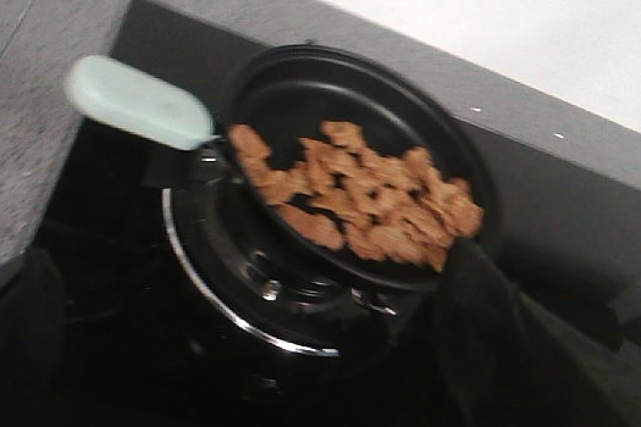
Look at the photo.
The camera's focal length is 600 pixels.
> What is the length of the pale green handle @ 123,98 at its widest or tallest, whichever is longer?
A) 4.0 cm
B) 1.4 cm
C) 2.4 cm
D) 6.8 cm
D
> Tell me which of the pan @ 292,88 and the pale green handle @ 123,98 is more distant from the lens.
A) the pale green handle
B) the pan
B
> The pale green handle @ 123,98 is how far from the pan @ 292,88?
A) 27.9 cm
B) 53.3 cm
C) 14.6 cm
C
